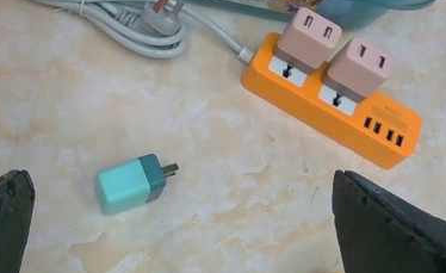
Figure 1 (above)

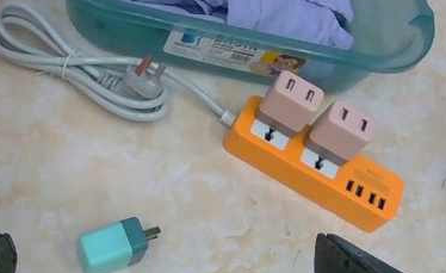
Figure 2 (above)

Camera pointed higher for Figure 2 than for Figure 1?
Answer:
Yes
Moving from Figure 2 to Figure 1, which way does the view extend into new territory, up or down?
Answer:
Down
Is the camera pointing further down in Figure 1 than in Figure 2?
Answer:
Yes
